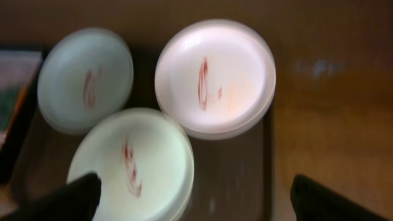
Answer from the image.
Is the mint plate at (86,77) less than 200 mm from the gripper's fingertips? nope
